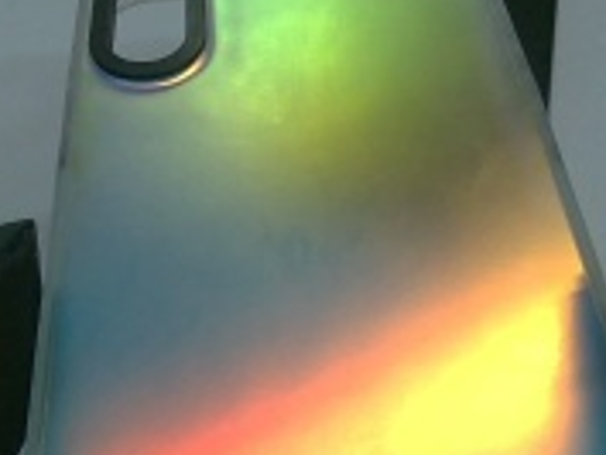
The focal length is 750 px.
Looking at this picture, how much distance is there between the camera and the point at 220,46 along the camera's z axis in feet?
0.354

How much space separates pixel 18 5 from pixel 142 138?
0.456ft

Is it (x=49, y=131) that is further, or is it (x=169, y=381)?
(x=49, y=131)

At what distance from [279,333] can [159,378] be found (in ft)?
0.046

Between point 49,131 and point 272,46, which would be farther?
point 49,131

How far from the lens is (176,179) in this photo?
0.092 meters

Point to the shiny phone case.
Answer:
[330,326]

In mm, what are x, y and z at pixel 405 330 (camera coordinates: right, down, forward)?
(11, 12, 84)

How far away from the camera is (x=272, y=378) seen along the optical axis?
0.264ft

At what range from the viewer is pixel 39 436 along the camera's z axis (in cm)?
7.7

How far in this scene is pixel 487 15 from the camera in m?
0.117

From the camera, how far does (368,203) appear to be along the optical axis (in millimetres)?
92

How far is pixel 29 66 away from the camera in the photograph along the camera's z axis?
198mm

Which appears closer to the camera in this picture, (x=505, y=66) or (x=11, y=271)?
(x=11, y=271)

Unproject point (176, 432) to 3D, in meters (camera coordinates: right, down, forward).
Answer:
(-0.013, 0.022, 0.077)

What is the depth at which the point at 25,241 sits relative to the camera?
0.285 feet

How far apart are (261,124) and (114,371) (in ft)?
0.124
